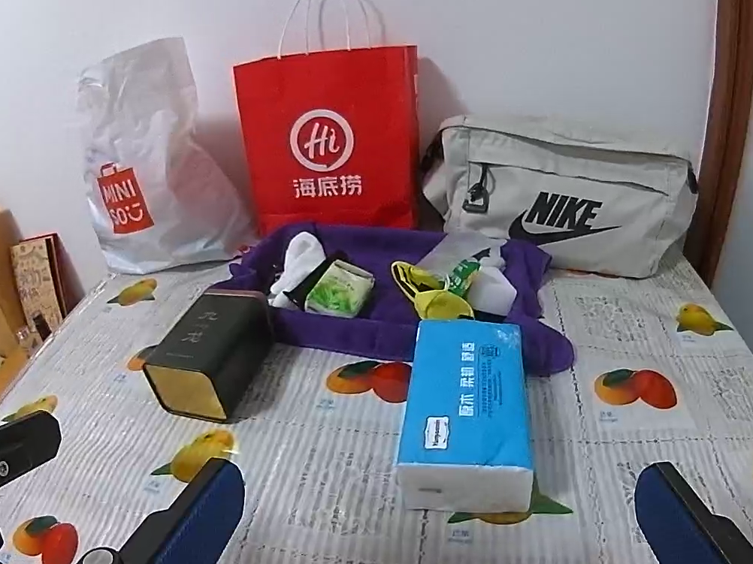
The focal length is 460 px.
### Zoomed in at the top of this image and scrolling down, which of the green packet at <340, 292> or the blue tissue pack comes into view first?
The green packet.

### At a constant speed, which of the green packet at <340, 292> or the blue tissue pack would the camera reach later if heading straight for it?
The green packet.

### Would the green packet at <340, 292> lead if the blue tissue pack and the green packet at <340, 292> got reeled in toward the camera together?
No.

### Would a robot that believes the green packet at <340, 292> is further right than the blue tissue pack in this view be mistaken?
Yes.

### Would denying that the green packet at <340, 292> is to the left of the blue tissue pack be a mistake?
Yes.

